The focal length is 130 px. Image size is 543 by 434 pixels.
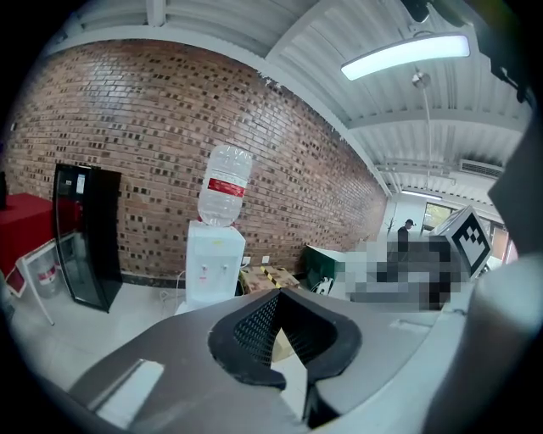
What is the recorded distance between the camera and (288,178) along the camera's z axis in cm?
136.3

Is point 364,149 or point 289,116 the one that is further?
point 364,149

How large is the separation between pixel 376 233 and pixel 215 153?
4.723 metres

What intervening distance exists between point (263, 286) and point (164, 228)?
1.001 meters

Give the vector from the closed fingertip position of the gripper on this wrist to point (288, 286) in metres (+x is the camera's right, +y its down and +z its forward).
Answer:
(0.133, 0.620, 1.064)

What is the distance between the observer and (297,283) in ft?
4.118

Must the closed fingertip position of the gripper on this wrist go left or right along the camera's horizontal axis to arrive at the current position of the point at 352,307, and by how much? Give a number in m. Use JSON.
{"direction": "right", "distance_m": 0.040}

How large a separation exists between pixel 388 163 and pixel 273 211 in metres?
3.058

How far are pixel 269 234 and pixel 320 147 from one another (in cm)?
129.3

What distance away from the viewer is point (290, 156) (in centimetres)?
130.9

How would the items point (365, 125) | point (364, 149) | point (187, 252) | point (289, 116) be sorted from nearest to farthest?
point (187, 252)
point (289, 116)
point (365, 125)
point (364, 149)

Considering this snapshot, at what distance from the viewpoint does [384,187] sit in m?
3.039

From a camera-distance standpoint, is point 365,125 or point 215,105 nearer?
point 215,105

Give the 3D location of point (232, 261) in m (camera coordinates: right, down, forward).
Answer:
(-0.219, 0.233, 0.649)

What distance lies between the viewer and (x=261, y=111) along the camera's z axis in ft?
3.382

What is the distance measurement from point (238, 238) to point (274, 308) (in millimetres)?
606

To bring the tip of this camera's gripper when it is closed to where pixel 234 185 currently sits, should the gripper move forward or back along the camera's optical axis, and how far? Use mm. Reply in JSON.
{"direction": "forward", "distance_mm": 490}

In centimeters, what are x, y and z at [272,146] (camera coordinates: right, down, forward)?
(-1.0, -72.3, 118.4)

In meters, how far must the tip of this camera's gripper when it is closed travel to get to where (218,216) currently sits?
0.596

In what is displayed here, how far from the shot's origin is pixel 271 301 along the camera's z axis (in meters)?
0.084

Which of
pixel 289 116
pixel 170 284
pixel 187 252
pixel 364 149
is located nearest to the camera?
pixel 187 252

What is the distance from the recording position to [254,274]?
1.238 m

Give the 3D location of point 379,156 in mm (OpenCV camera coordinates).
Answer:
(2482, -1452, 2324)

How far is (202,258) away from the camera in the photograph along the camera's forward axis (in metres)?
0.552

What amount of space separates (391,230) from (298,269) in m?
3.678

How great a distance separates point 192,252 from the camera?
0.520 metres

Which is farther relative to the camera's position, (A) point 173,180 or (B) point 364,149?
(B) point 364,149
